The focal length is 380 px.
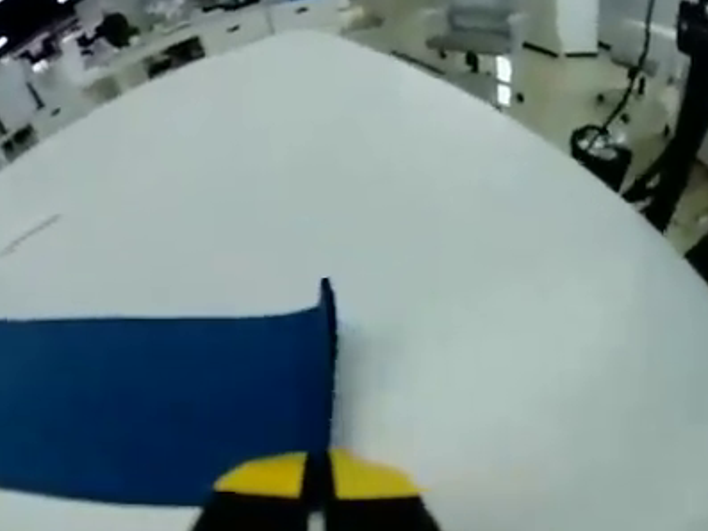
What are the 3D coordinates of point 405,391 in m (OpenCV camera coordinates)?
(0.022, 0.052, 0.149)

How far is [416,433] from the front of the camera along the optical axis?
0.135 m

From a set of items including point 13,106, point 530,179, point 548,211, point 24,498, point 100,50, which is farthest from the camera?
point 100,50

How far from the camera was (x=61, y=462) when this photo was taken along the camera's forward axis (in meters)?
0.131

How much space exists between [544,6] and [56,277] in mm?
3881

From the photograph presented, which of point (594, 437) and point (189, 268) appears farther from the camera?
point (189, 268)

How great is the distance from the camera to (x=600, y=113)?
206.6 centimetres

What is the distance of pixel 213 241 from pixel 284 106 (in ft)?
0.757

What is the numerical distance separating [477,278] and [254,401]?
0.123 metres

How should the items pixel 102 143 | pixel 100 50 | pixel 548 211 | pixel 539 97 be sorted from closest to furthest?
1. pixel 548 211
2. pixel 102 143
3. pixel 539 97
4. pixel 100 50

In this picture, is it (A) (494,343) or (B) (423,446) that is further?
(A) (494,343)

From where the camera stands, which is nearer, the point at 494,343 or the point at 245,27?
the point at 494,343

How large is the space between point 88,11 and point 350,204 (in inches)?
266.44

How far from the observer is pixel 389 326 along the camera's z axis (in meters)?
0.173

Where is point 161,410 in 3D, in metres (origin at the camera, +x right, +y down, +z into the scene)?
(-0.090, 0.069, 0.152)

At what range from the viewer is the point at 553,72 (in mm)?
2676

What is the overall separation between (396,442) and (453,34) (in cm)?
253.0

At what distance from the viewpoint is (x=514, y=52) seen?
1.847 meters

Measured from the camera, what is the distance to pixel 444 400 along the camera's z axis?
5.64 inches

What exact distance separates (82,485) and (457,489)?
0.171 metres

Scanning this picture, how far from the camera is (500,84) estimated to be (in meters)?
2.466

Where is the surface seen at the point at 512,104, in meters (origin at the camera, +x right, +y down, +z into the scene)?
(1.097, -1.087, 2.221)

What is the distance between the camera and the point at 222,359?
0.171 metres
